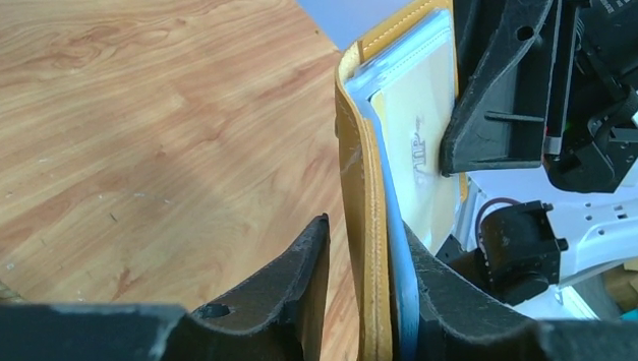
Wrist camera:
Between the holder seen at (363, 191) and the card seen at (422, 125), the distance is 2.3 inches.
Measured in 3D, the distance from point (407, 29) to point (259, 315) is 4.1 inches.
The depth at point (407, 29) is 5.5 inches.
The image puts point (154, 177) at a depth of 13.7 inches.
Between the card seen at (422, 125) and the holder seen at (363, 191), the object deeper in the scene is the card.
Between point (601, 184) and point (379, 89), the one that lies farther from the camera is point (601, 184).
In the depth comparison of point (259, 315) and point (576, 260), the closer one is point (259, 315).
